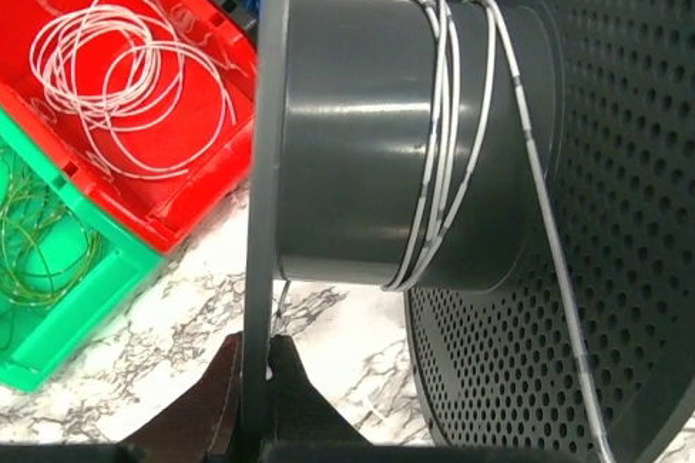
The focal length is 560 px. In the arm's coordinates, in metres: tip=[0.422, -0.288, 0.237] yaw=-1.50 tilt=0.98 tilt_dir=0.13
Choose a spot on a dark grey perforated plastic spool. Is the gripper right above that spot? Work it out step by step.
Dark grey perforated plastic spool: at (641, 2)
Going straight down, the gripper lands at: (304, 339)
Offset right in the image ≈ 0.078 m
Offset up in the image ≈ 0.066 m
Image right, in the arm's axes = (cos(yaw), sin(yaw)) = (cos(-1.50), sin(-1.50)) = (0.071, -0.997)
Image up, in the arm's axes = (-sin(yaw), cos(yaw)) = (0.997, 0.071)
Move = offset right * image right + offset up * image up = 0.078 * (0.071, -0.997) + 0.066 * (0.997, 0.071) = (0.071, -0.073) m
Goal = tip + move = (0.422, -0.288) + (0.071, -0.073) = (0.493, -0.361) m
Distance to move = sqrt(0.071^2 + (-0.073)^2) = 0.102 m
Lined up (within 0.02 m)? 0.102 >= 0.02, so no
